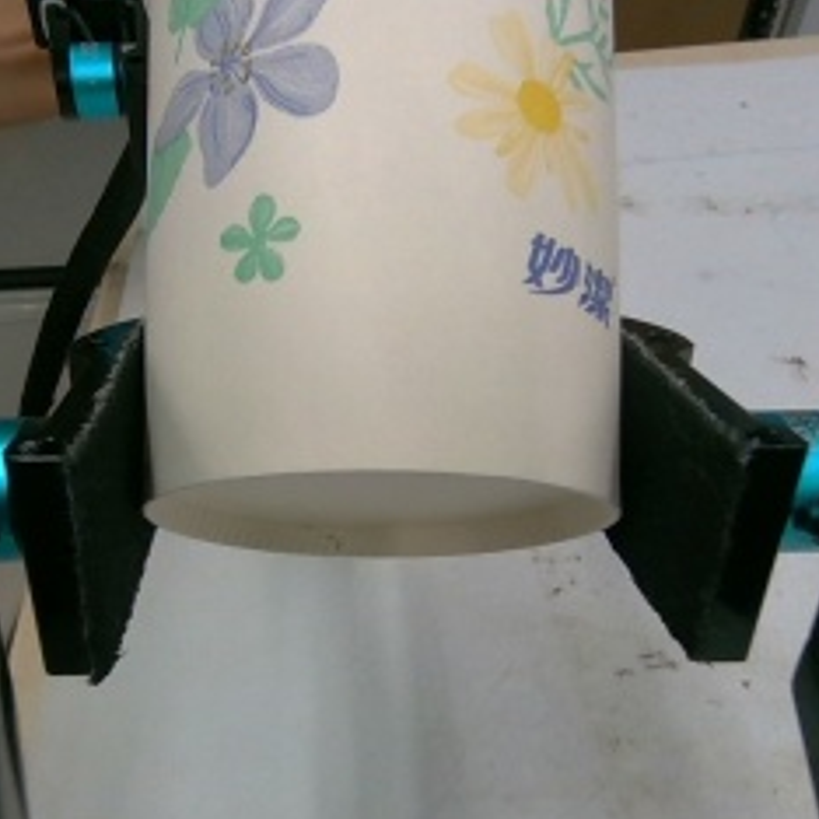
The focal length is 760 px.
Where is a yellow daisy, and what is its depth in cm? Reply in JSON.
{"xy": [530, 110], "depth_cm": 7.0}
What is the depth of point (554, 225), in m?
0.070
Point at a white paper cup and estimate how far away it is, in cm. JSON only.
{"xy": [386, 316], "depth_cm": 6.6}
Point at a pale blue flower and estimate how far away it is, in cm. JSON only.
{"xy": [271, 71], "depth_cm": 7.1}
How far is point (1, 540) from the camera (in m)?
0.073
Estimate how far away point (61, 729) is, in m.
0.197
